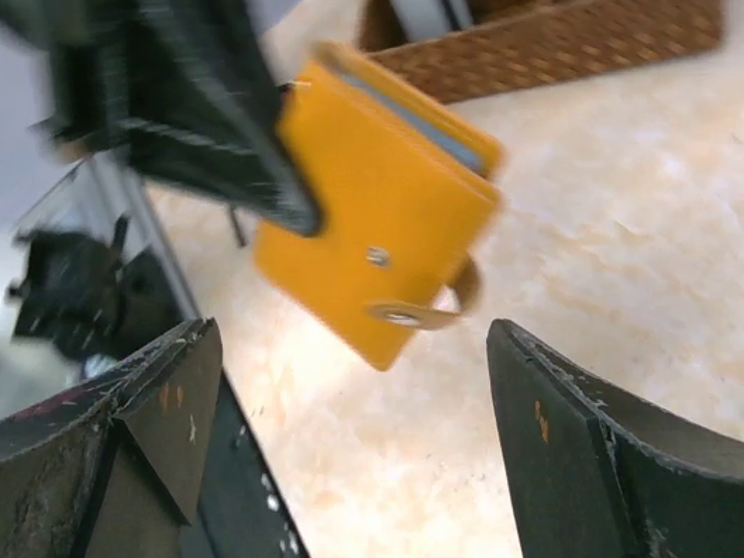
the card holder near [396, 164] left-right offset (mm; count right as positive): 14
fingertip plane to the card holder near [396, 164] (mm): 66
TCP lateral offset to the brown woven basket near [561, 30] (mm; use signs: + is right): 142
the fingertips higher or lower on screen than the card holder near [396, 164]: lower
